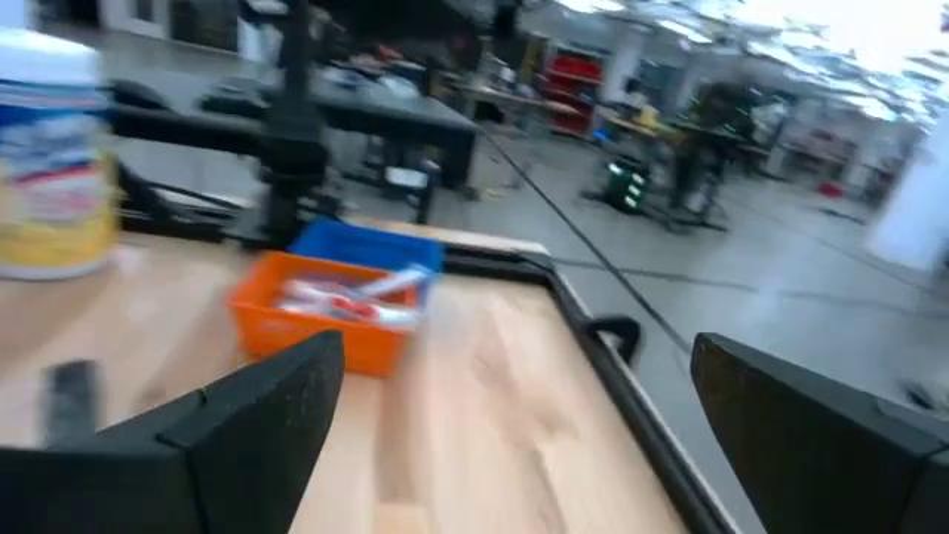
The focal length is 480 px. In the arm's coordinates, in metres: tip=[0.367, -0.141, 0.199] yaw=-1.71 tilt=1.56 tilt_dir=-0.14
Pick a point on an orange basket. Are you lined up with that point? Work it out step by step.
Orange basket: pixel (275, 328)
Where the gripper would land if it went straight down: below the image
Offset right in the image ≈ -0.146 m
Offset up in the image ≈ 0.261 m
Image right, in the arm's axes = (cos(yaw), sin(yaw)) = (cos(-1.71), sin(-1.71)) = (-0.139, -0.990)
Image up, in the arm's axes = (-sin(yaw), cos(yaw)) = (0.990, -0.139)
Move = offset right · image right + offset up · image up = -0.146 · (-0.139, -0.990) + 0.261 · (0.990, -0.139) = (0.279, 0.108) m
Goal = tip + move = (0.367, -0.141) + (0.279, 0.108) = (0.646, -0.033) m
Distance to move = √(0.279² + 0.108²) = 0.299 m
Lined up (within 0.02 m)? 0.299 ≥ 0.02, so no
